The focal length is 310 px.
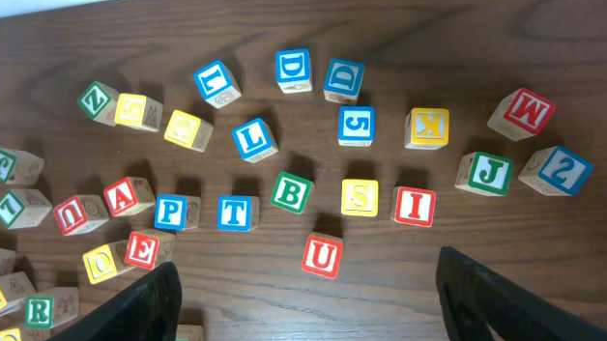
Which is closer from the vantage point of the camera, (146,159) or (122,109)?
(122,109)

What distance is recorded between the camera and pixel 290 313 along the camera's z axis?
0.965ft

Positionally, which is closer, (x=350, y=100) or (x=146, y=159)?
(x=350, y=100)

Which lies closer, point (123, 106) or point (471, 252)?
point (471, 252)

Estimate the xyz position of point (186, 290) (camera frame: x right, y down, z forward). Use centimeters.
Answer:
(-11.7, 11.9, 30.9)

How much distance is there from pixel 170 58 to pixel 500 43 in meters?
0.33

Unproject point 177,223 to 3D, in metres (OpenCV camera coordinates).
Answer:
(-0.115, 0.049, 0.285)

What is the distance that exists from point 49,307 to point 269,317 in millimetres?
211

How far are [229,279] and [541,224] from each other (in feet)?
0.94

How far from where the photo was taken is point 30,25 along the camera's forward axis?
361 millimetres

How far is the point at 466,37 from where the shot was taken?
0.29 meters

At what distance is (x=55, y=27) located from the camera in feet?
1.17

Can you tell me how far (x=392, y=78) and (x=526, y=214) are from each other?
0.555 ft

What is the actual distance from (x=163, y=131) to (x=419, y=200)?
0.26 m

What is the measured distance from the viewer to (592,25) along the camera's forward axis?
0.924 feet

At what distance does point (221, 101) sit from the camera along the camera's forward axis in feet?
1.01

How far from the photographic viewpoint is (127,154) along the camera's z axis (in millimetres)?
330

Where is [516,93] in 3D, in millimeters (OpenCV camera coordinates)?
(174, -63, 257)

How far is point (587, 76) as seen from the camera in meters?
0.28

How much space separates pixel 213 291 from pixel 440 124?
26.0 cm

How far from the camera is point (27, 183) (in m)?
0.33
